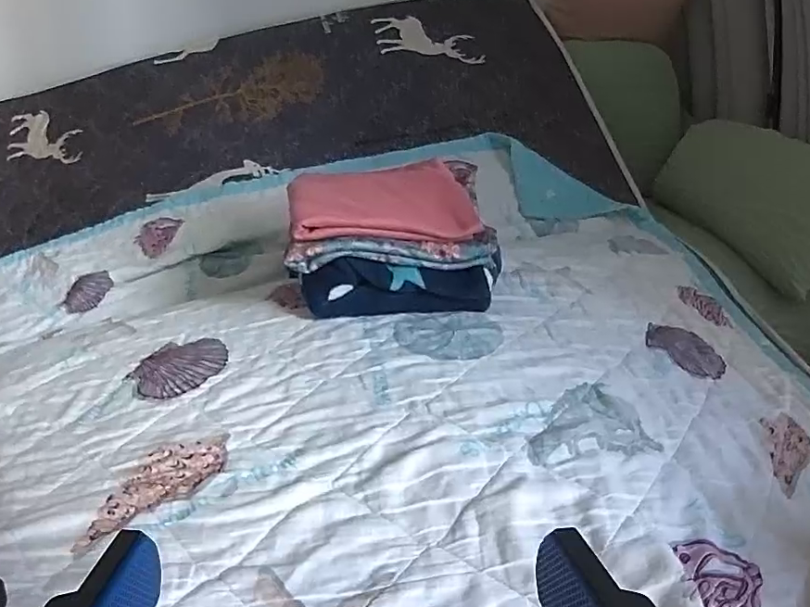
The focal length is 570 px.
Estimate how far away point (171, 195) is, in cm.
102.5
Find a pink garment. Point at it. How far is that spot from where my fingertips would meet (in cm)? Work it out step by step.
Where the fingertips would meet: at (355, 537), depth ≈ 12.9 cm
Pink garment: at (420, 198), depth ≈ 53.9 cm
Ahead = object depth - fingertip depth = 53.9 - 12.9 = 41.0 cm
Right of the fingertips ≈ 6.7 cm
Down from the fingertips ≈ -21.4 cm
Distance = √(ahead² + right² + down²) = √(41.0² + 6.7² + (-21.4)²) = 46.7 cm
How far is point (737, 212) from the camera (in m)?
0.78
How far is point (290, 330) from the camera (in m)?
0.55
